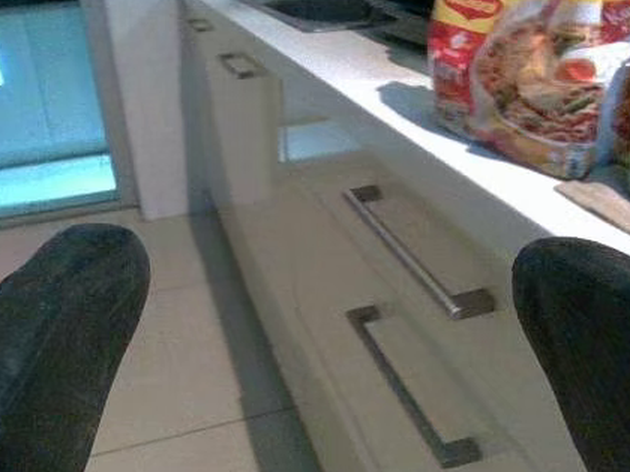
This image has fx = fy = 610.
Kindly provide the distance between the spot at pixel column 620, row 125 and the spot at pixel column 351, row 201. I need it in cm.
They're about 27 cm apart.
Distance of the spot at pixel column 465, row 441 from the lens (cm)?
Around 45 cm.
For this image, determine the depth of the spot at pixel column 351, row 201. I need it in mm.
Its depth is about 559 mm.
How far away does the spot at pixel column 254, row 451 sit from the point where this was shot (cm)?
Looks like 109 cm.
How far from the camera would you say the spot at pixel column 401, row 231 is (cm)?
Depth: 47 cm.
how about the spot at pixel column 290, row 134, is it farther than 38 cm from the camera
Yes
